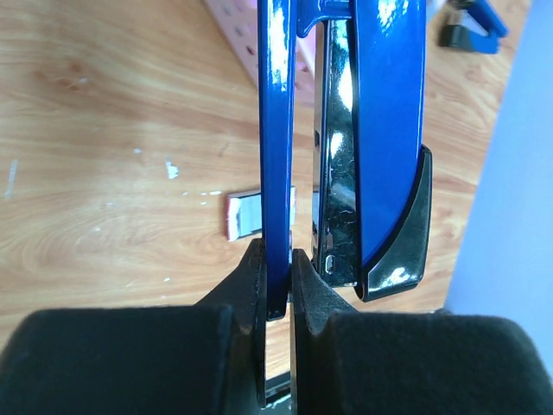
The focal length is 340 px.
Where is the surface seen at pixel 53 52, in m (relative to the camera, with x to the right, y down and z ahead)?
(-0.127, -0.088, 0.185)

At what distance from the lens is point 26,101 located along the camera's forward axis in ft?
0.60

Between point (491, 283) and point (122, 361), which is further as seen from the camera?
point (491, 283)

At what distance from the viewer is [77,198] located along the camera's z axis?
0.21 m

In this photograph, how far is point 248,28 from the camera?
215mm

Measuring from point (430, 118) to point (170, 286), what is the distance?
410 mm

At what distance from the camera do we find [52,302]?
0.710ft

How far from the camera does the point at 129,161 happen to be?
226 mm

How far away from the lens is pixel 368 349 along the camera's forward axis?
0.03 meters

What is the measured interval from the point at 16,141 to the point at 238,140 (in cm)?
14.7

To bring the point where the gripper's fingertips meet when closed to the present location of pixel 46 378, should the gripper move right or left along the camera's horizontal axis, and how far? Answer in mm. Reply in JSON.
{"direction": "left", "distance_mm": 20}

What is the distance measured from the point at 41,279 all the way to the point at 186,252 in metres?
0.10

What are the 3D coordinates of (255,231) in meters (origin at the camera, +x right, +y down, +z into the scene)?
(-0.024, 0.019, 0.303)

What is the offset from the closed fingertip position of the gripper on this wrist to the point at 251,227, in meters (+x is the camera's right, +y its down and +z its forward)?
(-0.026, -0.003, 0.149)

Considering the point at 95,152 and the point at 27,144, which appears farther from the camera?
the point at 95,152

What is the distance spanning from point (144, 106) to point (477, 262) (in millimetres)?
768

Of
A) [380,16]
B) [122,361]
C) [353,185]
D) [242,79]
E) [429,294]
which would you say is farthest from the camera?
[429,294]

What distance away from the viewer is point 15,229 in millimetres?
194

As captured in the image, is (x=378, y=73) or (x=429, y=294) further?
(x=429, y=294)

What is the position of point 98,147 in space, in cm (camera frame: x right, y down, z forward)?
(-11.6, -4.0, 21.1)

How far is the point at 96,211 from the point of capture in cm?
22.0

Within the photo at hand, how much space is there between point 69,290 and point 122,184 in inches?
3.07

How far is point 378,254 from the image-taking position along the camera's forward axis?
0.12 meters

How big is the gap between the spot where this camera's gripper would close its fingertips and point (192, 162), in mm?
137

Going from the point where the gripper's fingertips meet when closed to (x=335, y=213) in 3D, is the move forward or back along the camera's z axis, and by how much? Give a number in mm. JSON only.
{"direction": "back", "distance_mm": 35}

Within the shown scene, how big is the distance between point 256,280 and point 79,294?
0.19 m

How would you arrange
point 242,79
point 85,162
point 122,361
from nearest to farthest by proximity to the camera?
point 122,361
point 85,162
point 242,79
